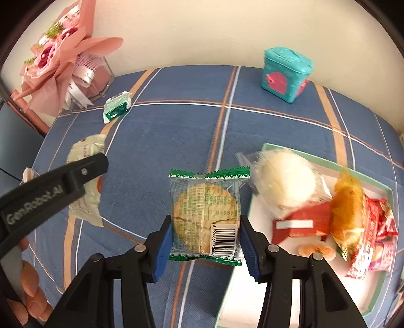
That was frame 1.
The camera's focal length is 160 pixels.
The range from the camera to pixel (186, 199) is 0.11m.
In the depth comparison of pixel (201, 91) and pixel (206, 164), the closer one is pixel (206, 164).
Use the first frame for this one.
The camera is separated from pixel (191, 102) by 0.25m.
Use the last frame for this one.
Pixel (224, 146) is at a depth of 0.21m.
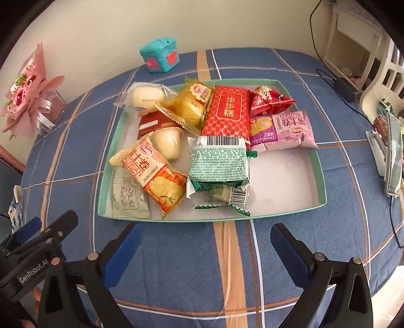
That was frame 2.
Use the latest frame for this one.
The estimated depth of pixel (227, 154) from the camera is 0.15m.
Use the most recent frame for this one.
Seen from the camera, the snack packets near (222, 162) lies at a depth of 0.15m.
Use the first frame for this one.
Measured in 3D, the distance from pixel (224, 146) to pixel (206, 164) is 0.04m.
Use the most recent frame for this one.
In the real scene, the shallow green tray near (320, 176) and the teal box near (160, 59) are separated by 0.40m, point to point.
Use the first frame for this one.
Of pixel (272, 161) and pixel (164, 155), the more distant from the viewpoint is pixel (164, 155).
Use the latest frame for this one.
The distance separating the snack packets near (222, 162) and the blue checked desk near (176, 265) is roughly 0.13m.
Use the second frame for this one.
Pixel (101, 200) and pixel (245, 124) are 0.22m apart.
